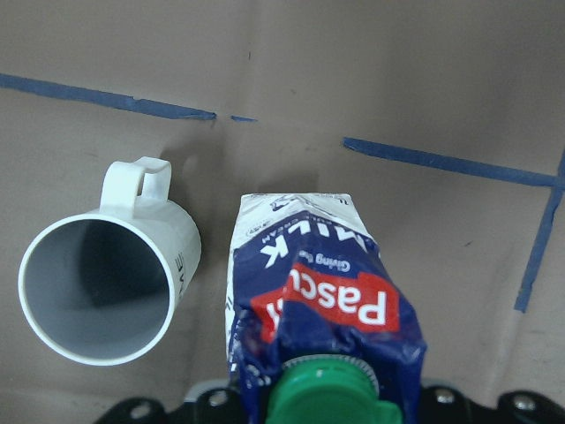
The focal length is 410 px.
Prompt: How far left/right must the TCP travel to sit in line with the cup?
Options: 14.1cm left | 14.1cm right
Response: 14.1cm left

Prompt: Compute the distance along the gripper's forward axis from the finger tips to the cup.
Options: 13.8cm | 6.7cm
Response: 13.8cm

